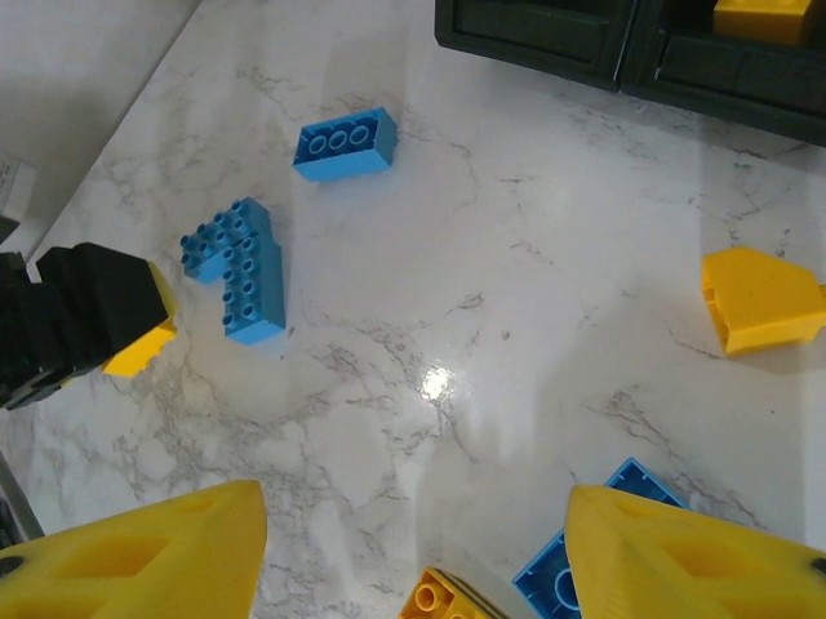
> Is the blue brick at pixel (x=550, y=575) beyond where the jaws end up after a 10 centimeters advance along their pointing direction? Reply YES or NO.
NO
> What planar nudge makes the fingers point straight at the blue brick at pixel (x=550, y=575), in cm? Tell me briefly.
The move is 4.9 centimeters right and 9.1 centimeters down.
